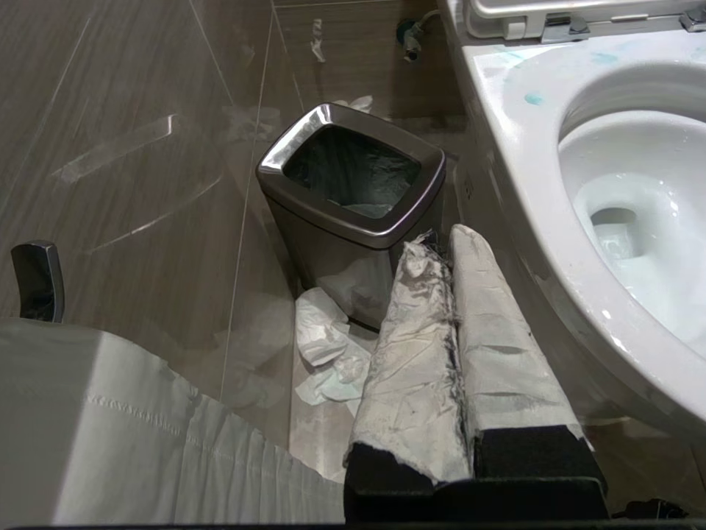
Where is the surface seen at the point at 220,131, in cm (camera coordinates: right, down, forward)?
(-15.8, -16.2, 59.7)

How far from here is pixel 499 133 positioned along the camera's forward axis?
0.477 m

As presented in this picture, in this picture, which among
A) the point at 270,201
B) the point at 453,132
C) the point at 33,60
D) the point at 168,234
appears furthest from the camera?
the point at 453,132

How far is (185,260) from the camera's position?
45.7 centimetres

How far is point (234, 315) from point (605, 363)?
39.1 centimetres

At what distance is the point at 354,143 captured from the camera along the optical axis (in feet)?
2.309

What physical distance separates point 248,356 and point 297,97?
2.256ft

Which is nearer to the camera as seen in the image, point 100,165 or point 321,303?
point 100,165

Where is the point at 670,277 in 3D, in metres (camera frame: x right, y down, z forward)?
(0.381, 0.014, 0.536)

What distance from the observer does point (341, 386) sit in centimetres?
75.3

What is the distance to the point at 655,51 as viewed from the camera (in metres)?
0.491

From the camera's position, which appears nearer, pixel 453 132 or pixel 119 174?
pixel 119 174

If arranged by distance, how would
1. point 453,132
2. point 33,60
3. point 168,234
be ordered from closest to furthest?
point 33,60
point 168,234
point 453,132

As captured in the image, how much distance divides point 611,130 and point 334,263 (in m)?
0.392

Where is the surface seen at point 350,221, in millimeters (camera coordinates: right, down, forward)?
(-2, -54, 596)

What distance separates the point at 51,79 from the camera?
0.314 meters

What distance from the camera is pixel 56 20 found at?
0.324m

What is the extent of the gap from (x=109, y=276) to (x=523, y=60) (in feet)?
1.518

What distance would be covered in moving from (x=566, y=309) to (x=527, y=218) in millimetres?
91

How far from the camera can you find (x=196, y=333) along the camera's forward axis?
0.460 meters

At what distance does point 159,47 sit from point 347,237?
27.9cm

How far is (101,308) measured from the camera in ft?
1.077

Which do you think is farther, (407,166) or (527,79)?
(407,166)
